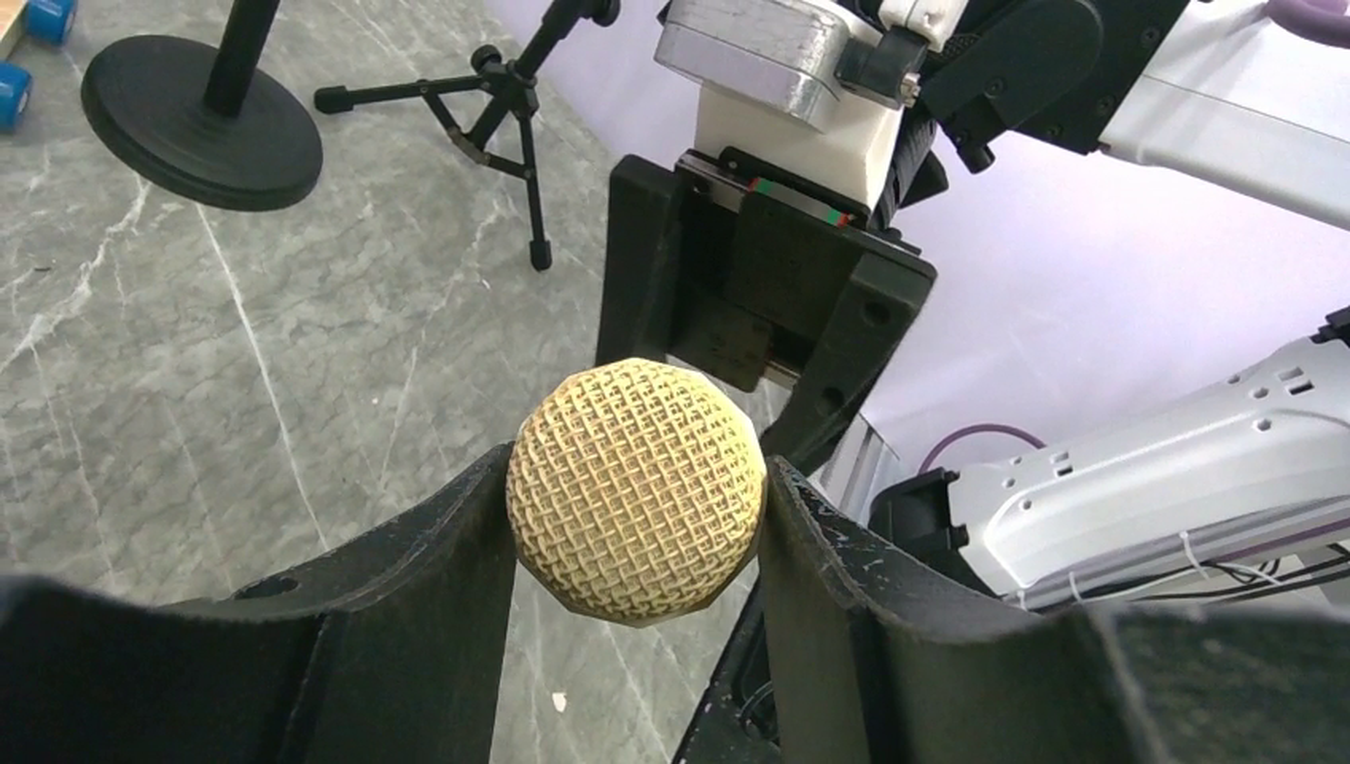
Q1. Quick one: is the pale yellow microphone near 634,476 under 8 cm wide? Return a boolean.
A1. true

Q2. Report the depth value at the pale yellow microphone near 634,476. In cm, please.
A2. Depth: 10.4 cm.

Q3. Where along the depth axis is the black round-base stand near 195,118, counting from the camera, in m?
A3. Roughly 0.354 m.

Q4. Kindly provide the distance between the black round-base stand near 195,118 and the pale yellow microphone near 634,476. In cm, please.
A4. 38.1 cm or so.

